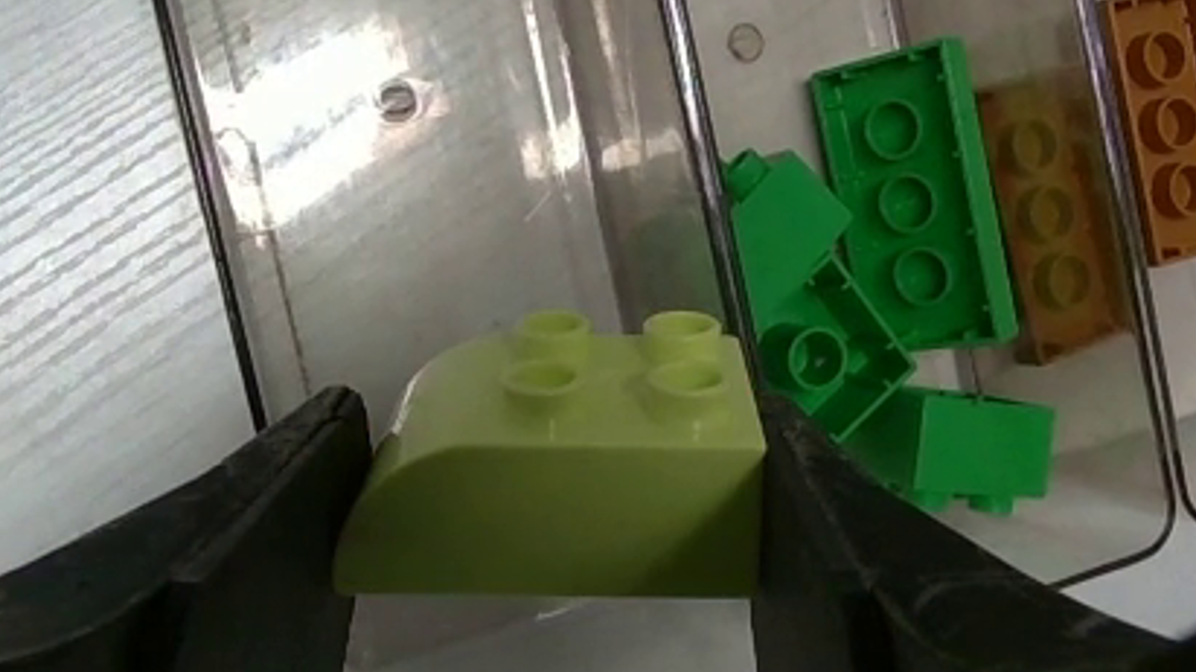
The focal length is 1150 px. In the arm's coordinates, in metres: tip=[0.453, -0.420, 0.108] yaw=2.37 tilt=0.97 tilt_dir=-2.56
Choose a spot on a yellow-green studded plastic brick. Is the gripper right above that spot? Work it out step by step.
Yellow-green studded plastic brick: at (560, 455)
Spot straight below the gripper: (554, 418)
Offset right in the picture ≈ -0.006 m
Offset up in the picture ≈ -0.003 m
Picture right, in the arm's axes = (cos(yaw), sin(yaw)) = (cos(2.37), sin(2.37)) = (-0.717, 0.697)
Picture up, in the arm's axes = (-sin(yaw), cos(yaw)) = (-0.697, -0.717)
Move = offset right * picture right + offset up * picture up = -0.006 * (-0.717, 0.697) + (-0.003) * (-0.697, -0.717) = (0.006, -0.002) m
Goal = tip + move = (0.453, -0.420) + (0.006, -0.002) = (0.459, -0.422) m
Length of the move = sqrt(0.006^2 + (-0.002)^2) = 0.006 m
Lined up (within 0.02 m)? 0.006 < 0.02, so yes
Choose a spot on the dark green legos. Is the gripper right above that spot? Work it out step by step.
Dark green legos: at (909, 190)
Spot straight below the gripper: (554, 418)
Offset right in the picture ≈ 0.097 m
Offset up in the picture ≈ 0.043 m
Picture right, in the arm's axes = (cos(yaw), sin(yaw)) = (cos(2.37), sin(2.37)) = (-0.717, 0.697)
Picture up, in the arm's axes = (-sin(yaw), cos(yaw)) = (-0.697, -0.717)
Move = offset right * picture right + offset up * picture up = 0.097 * (-0.717, 0.697) + 0.043 * (-0.697, -0.717) = (-0.100, 0.037) m
Goal = tip + move = (0.453, -0.420) + (-0.100, 0.037) = (0.353, -0.383) m
Length of the move = sqrt((-0.100)^2 + 0.037^2) = 0.107 m
Lined up (within 0.02 m)? 0.107 >= 0.02, so no
